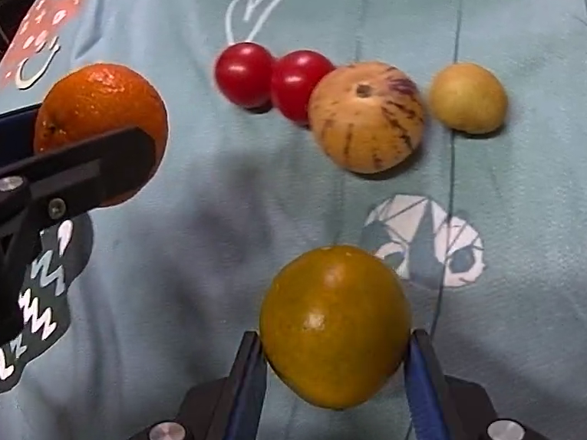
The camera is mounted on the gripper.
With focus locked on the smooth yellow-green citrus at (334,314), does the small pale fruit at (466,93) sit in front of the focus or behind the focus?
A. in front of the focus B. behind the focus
B
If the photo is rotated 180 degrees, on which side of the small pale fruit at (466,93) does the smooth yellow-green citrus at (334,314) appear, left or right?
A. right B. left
A
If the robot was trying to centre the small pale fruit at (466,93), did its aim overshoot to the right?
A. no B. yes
A
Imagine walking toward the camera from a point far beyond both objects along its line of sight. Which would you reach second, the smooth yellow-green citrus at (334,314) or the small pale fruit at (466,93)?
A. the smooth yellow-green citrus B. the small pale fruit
A
